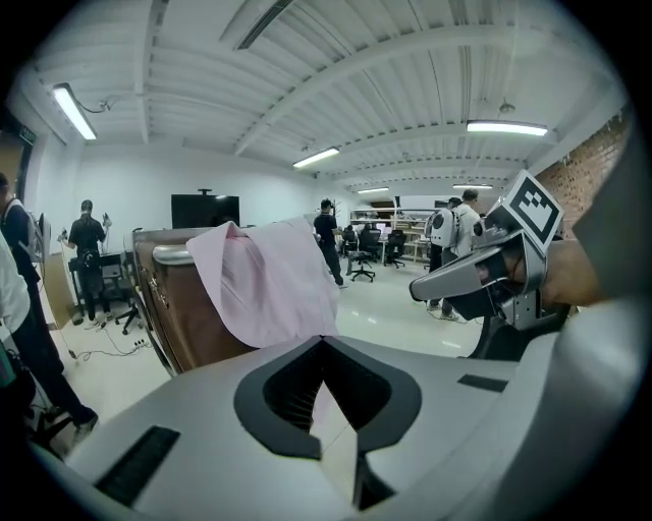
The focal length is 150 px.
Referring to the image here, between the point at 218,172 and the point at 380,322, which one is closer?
the point at 380,322

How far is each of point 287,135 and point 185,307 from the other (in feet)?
11.082

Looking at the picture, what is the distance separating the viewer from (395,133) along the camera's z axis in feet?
7.185

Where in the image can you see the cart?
(176, 320)

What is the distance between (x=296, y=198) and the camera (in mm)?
4206

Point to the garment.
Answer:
(267, 281)

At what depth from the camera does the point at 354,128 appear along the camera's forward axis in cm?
225.5

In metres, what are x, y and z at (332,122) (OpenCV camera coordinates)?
(0.148, -2.271, 2.105)

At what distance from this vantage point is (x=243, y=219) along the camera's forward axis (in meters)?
3.150

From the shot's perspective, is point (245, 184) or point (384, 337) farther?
point (245, 184)

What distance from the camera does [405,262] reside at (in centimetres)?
472.3

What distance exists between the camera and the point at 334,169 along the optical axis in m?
4.343

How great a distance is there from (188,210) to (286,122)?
7.129 ft

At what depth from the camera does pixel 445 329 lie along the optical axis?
1.457m

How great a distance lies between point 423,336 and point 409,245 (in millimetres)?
4063

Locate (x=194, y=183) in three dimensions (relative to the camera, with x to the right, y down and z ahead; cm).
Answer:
(-245.6, -139.4, 224.0)

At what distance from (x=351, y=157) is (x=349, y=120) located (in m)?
1.478

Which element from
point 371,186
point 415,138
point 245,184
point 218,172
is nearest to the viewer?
point 415,138

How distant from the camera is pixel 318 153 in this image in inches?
101.68
